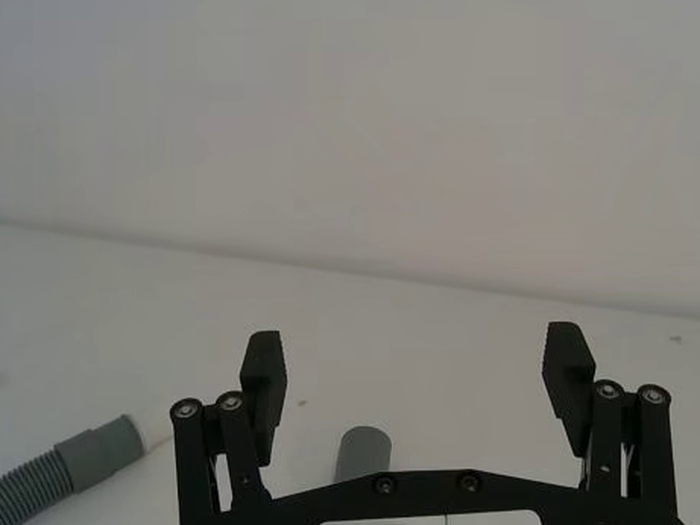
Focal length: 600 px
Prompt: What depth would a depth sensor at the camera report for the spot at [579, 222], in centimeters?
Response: 45.9

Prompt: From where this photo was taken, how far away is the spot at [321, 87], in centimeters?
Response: 46.7

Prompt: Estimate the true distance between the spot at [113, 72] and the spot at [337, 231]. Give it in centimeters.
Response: 22.5

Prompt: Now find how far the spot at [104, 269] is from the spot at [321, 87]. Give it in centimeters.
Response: 23.5

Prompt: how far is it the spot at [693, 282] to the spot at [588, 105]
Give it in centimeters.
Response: 17.0

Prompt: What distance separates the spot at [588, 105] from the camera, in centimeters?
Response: 41.8

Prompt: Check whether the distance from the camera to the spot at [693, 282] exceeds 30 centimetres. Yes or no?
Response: yes

